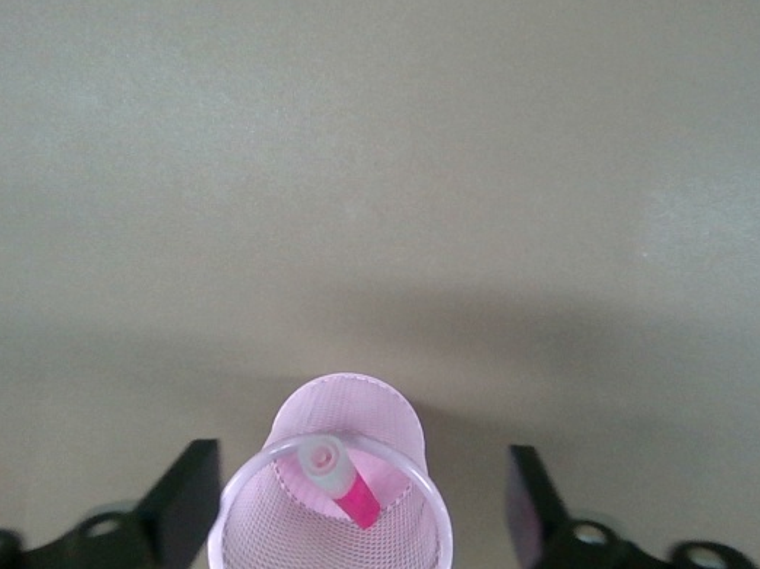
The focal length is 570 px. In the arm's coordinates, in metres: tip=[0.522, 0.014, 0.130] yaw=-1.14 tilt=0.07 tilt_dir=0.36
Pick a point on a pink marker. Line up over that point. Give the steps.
Pink marker: pixel (325, 462)
Going straight down, the gripper lands at: (370, 436)
Gap right in the picture ~ -0.017 m
Gap up in the picture ~ -0.008 m
Picture right, in the arm's axes = (cos(yaw), sin(yaw)) = (cos(-1.14), sin(-1.14)) = (0.418, -0.909)
Picture up, in the arm's axes = (-sin(yaw), cos(yaw)) = (0.909, 0.418)
Move = gap right * picture right + gap up * picture up = -0.017 * (0.418, -0.909) + (-0.008) * (0.909, 0.418) = (-0.014, 0.012) m
New position = tip + move = (0.522, 0.014) + (-0.014, 0.012) = (0.508, 0.026) m
Distance to move = sqrt((-0.014)**2 + 0.012**2) = 0.018 m
Lined up to begin with (within 0.02 m)? 0.018 < 0.02, so yes
